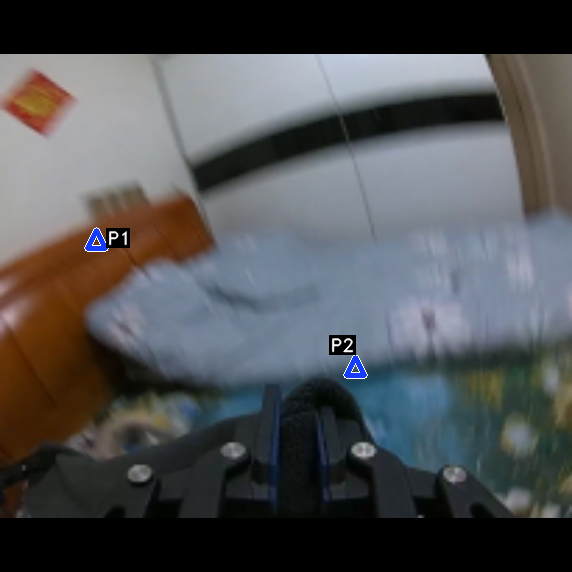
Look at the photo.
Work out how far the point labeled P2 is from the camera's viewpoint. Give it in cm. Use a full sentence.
The estimated depth of the point labeled P2 from the camera is 68.7 centimetres.
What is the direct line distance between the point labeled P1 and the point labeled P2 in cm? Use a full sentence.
The vector from the point labeled P1 to the point labeled P2 has a length of 111.5 centimetres.
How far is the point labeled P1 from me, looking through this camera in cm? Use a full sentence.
The camera is separated from the point labeled P1 by 107.1 centimetres.
